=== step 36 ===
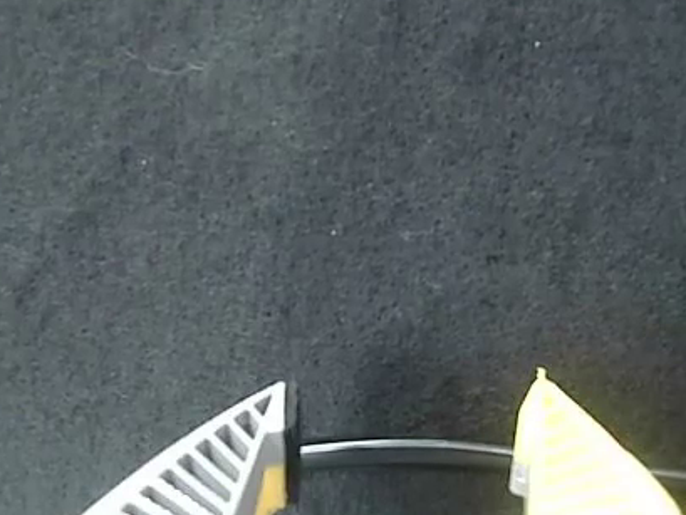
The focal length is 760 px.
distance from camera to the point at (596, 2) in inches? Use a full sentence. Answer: The estimated depth of the point at (596, 2) from the camera is 5.4 inches.
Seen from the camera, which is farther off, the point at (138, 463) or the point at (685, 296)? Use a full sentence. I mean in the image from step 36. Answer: Of the point at (138, 463) and the point at (685, 296), the one with the larger depth is the point at (138, 463).
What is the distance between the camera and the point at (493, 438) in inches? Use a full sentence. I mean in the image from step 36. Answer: By my estimate, the point at (493, 438) is 5.3 inches from the camera.
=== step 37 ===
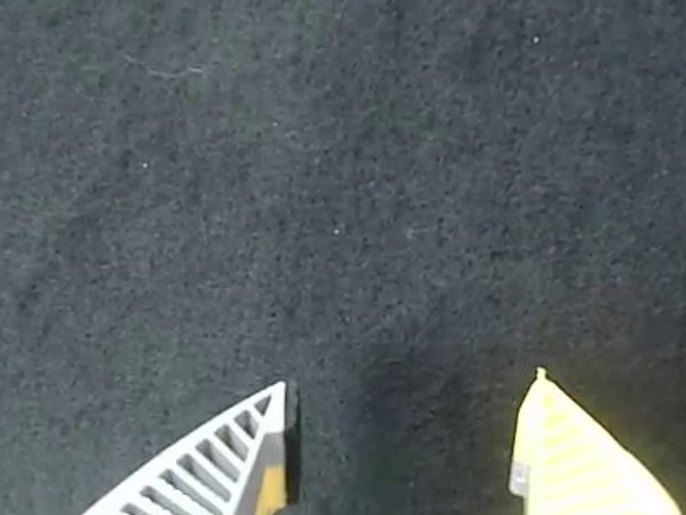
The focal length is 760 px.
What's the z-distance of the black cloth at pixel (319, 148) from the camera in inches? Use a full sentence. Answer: By my estimate, the black cloth at pixel (319, 148) is 5.7 inches from the camera.
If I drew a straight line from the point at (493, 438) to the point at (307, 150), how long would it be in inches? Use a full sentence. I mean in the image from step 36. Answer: The actual distance between the point at (493, 438) and the point at (307, 150) is close to 2.5 inches.
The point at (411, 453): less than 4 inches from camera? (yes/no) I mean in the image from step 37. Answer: No
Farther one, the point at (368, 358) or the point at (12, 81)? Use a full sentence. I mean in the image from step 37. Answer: Measured from the camera, the farther of the point at (368, 358) and the point at (12, 81) is the point at (12, 81).
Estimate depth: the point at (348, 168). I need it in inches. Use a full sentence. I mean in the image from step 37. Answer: Looking through the camera, the point at (348, 168) is about 5.7 inches away.
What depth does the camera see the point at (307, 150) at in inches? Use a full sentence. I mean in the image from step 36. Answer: The distance between the lens and the point at (307, 150) is 5.7 inches.
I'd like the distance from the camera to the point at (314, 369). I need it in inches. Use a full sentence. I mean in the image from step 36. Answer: The camera sees the point at (314, 369) at a depth of 5.6 inches.
